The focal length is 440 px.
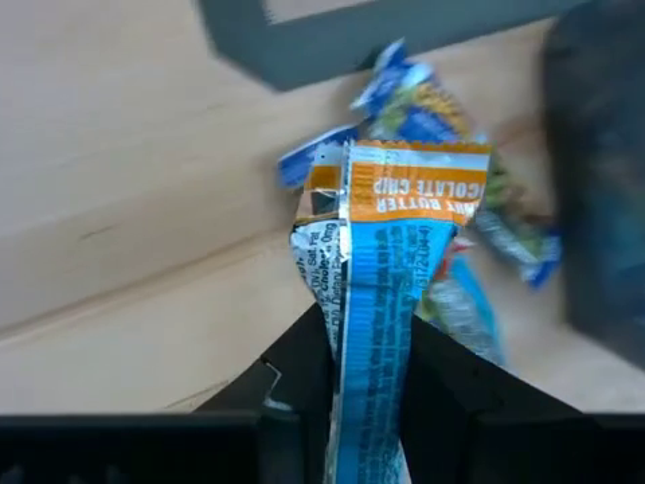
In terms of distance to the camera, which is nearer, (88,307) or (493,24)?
(88,307)

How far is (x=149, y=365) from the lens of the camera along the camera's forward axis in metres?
0.18

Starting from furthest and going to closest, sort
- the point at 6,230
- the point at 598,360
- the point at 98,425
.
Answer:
the point at 598,360, the point at 6,230, the point at 98,425

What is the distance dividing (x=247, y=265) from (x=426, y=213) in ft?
0.39

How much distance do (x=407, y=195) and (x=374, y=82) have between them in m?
0.11

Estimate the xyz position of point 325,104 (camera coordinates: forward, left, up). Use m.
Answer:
(0.180, -0.001, 0.057)

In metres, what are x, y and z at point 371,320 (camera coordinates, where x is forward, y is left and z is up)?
(0.077, -0.009, -0.014)

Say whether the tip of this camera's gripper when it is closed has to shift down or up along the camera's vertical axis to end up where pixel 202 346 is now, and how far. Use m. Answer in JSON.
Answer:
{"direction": "down", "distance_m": 0.024}

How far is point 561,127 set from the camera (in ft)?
0.70

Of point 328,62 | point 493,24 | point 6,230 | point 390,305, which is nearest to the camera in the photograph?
point 390,305

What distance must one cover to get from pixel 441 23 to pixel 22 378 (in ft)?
0.73

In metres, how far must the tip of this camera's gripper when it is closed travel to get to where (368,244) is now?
0.04

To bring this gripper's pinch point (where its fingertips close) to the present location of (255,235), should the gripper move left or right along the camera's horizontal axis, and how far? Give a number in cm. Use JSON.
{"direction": "left", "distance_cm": 3.7}

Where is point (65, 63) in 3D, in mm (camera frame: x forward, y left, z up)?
(147, 88, 61)

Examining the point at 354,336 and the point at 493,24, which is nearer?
the point at 354,336

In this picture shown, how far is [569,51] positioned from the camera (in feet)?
0.70

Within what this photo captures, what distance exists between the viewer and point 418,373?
0.245ft

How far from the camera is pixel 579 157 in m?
0.21

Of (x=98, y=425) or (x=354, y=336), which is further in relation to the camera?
(x=354, y=336)

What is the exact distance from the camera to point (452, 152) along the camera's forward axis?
7.8 centimetres

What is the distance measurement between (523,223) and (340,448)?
156 mm

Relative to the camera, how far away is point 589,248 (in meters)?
0.23

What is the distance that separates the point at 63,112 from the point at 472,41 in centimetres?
17.2

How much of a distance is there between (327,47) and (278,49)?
0.066 ft

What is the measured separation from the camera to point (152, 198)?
16.4cm

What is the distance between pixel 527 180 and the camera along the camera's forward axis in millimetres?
224

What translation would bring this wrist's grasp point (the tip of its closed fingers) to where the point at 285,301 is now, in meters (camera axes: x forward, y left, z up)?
(0.081, 0.025, -0.006)
